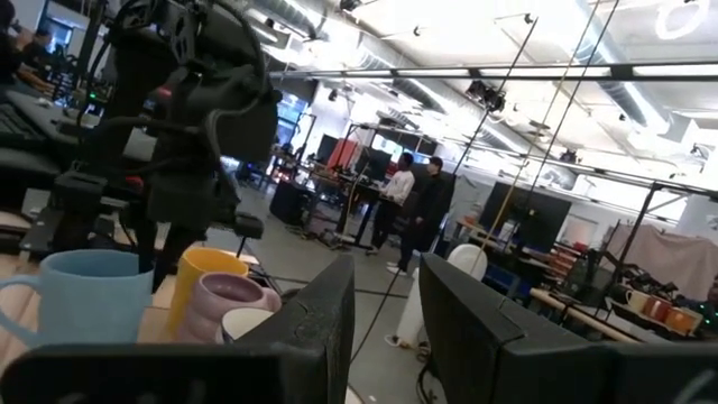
To push the blue mug near (95,303) aside, should the gripper travel along the left or right part of the frame?
left
Which way should the lavender mug near (226,287) slide to reach the nearer side edge of the photo, right or left?
left
If the aim is to nudge the lavender mug near (226,287) so it ends up nearer the blue mug near (95,303), should the gripper contact the lavender mug near (226,287) on its right or left side from the camera's perspective?
right
